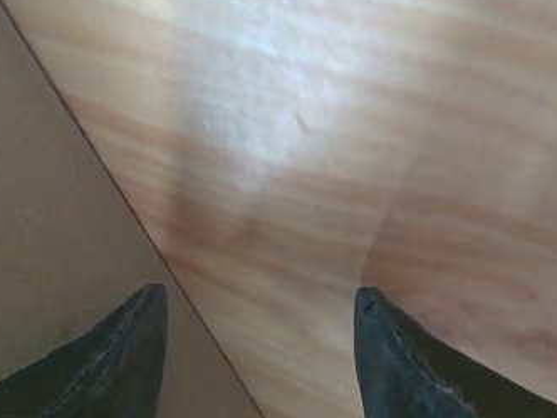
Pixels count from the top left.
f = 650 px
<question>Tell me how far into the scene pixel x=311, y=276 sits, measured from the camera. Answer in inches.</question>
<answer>6 inches.</answer>
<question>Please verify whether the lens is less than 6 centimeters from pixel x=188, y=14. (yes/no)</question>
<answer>No.</answer>
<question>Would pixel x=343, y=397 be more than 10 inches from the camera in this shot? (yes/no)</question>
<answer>No.</answer>
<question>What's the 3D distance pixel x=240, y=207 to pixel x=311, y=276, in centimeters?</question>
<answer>2 centimeters.</answer>
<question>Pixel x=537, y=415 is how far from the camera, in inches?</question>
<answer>3 inches.</answer>
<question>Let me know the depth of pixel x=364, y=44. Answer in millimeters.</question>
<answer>128 millimeters.</answer>
